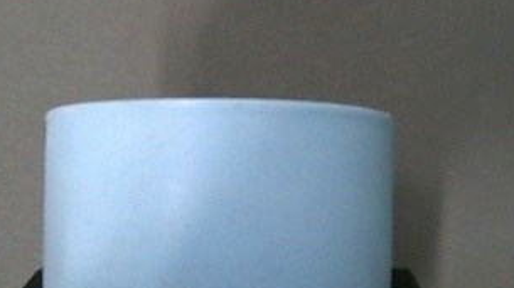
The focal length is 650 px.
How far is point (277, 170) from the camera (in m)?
0.102
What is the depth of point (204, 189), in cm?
10.1
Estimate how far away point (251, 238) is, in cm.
10.1
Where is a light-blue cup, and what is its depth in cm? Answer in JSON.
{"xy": [218, 231], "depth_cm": 10.0}
